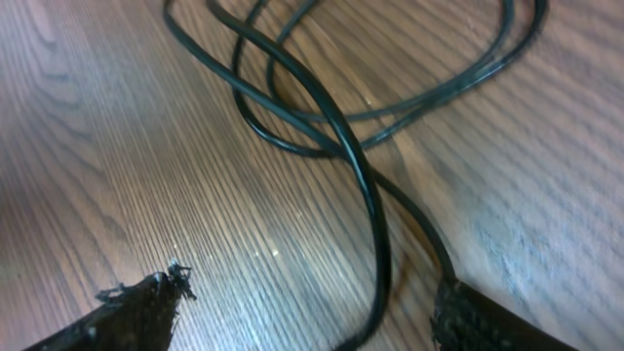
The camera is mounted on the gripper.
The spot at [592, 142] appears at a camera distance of 0.123 m.
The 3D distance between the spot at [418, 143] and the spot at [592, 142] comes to 0.065 m.
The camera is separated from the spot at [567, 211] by 0.122 m.
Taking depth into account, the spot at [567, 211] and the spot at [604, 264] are 0.021 m apart.
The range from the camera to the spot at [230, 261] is 0.165 m.
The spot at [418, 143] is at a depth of 0.145 m.
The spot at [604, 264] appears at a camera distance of 0.115 m.
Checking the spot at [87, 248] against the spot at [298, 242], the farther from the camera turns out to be the spot at [87, 248].
